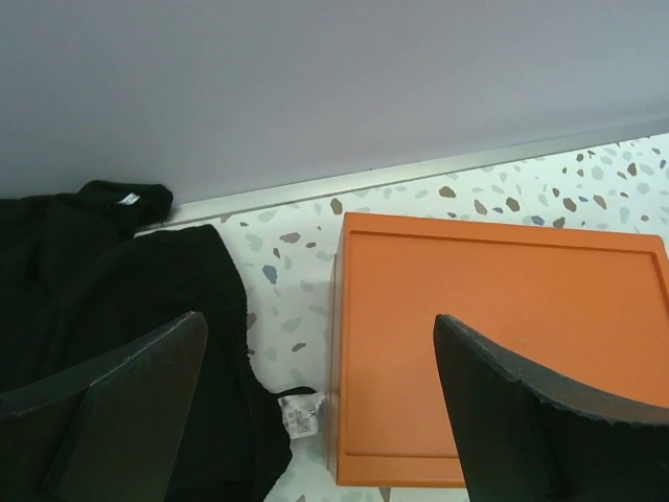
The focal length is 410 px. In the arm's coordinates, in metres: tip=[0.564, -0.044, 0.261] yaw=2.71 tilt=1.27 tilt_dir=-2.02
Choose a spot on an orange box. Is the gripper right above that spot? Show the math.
Orange box: at (575, 300)
Spot straight below the gripper: (311, 389)
Offset right in the image: about 0.171 m
Offset up in the image: about 0.044 m
Image right, in the arm's axes = (cos(yaw), sin(yaw)) = (cos(2.71), sin(2.71)) = (-0.908, 0.418)
Image up, in the arm's axes = (-sin(yaw), cos(yaw)) = (-0.418, -0.908)
Move = offset right * image right + offset up * image up = 0.171 * (-0.908, 0.418) + 0.044 * (-0.418, -0.908) = (-0.174, 0.032) m
New position = tip + move = (0.564, -0.044) + (-0.174, 0.032) = (0.390, -0.012) m
Distance to move = sqrt((-0.174)^2 + 0.032^2) = 0.177 m
Lined up (within 0.02 m)? 0.177 >= 0.02, so no
